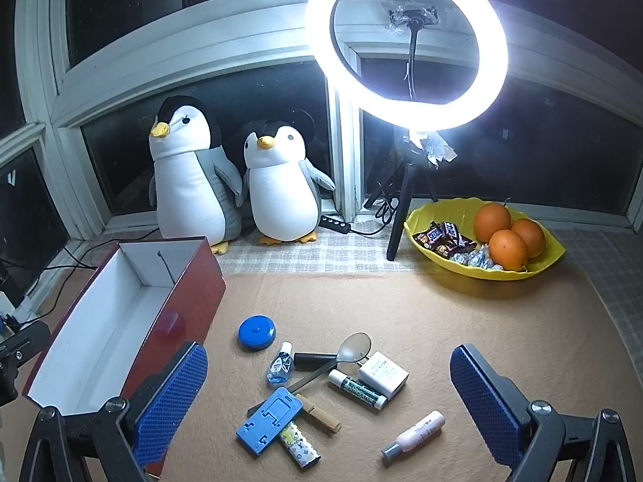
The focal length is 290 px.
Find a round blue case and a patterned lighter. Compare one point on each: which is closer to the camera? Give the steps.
Round blue case: at (257, 333), depth ≈ 36.2 cm
Patterned lighter: at (299, 444), depth ≈ 24.9 cm
Comparison: 24.9 < 36.2
Closer: patterned lighter
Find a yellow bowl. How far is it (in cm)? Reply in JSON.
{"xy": [424, 216], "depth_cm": 50.2}
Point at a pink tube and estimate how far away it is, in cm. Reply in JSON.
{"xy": [414, 437], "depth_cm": 23.8}
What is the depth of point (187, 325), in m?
0.326
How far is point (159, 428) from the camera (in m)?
0.068
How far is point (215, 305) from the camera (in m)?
0.408
